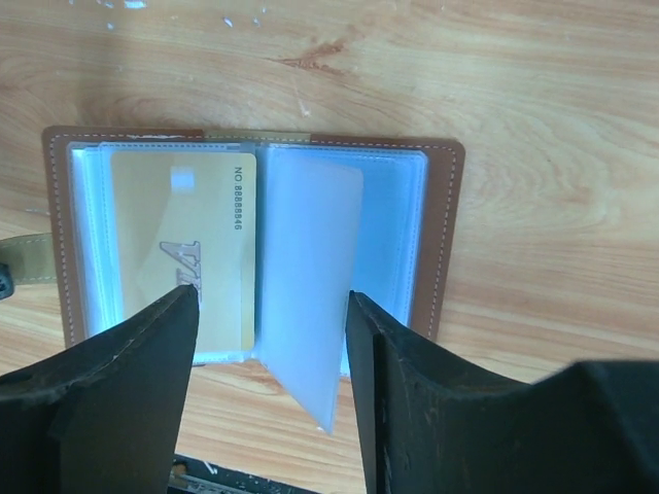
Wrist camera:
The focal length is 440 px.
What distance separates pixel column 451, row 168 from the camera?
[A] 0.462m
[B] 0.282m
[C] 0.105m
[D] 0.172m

D

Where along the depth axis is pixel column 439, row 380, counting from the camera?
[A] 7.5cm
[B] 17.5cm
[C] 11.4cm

A

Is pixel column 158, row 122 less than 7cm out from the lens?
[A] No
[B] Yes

A

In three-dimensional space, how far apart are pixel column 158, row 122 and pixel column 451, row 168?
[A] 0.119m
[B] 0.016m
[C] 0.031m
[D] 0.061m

A

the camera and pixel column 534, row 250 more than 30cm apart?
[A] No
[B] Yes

A

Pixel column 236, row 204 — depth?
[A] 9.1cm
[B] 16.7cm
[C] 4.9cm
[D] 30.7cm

B

